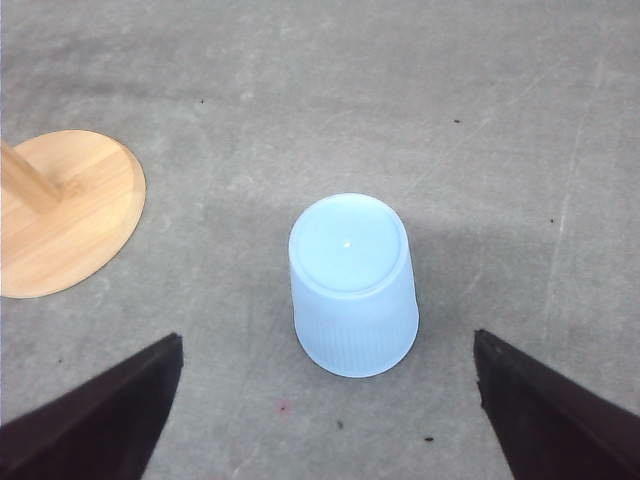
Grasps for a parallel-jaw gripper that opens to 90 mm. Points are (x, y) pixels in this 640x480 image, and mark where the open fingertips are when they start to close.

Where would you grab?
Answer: [[275, 293], [428, 272]]

